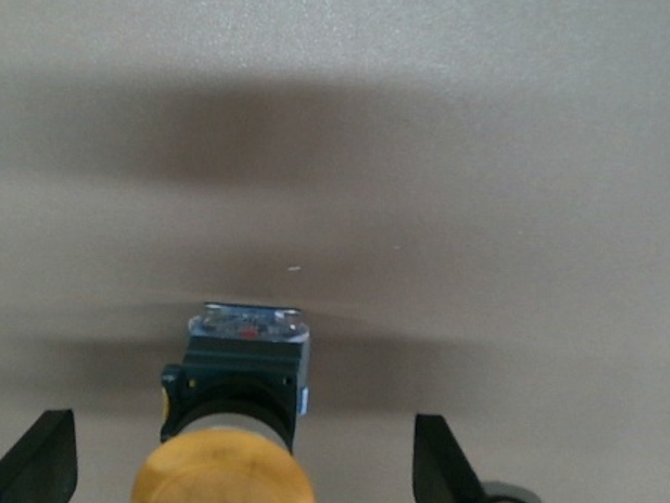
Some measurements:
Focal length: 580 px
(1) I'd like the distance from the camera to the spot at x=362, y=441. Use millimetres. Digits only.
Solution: 206
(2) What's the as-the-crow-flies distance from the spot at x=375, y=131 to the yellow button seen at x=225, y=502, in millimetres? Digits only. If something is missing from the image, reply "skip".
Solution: 110
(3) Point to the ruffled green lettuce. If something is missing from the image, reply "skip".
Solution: skip
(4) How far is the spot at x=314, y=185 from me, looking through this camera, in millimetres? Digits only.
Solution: 179
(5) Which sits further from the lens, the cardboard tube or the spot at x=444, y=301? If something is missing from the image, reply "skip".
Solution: skip
